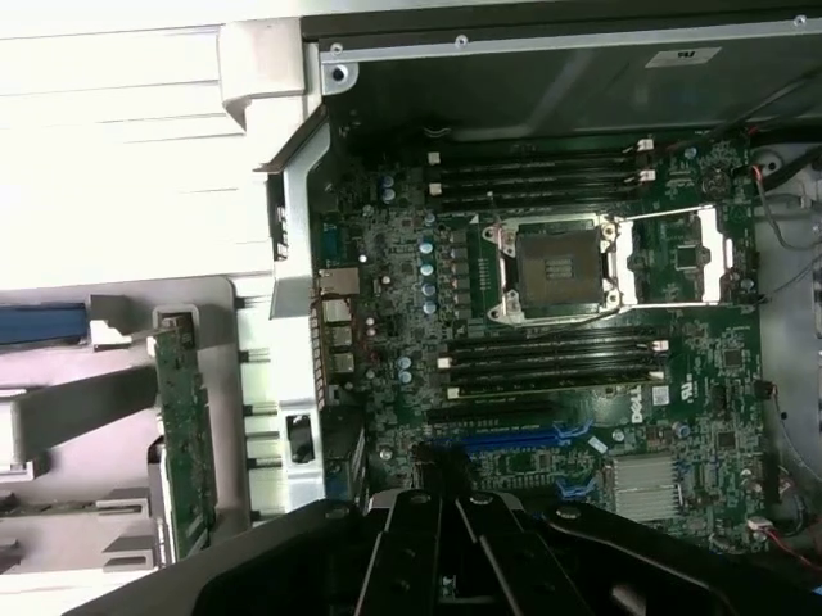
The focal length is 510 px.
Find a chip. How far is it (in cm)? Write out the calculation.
Position in the image: (560, 266)
Edges: (519, 272), (601, 266)
Span in the image = √((601 − 519)² + (272 − 266)²) = 82 px
Physical span ≈ 5.8 cm
Distance = focal length × physical span / span in the image = 510 × 5.8 / 82 = 36.1 cm
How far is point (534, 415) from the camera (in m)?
0.354
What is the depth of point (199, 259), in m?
0.369
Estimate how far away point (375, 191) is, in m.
0.350
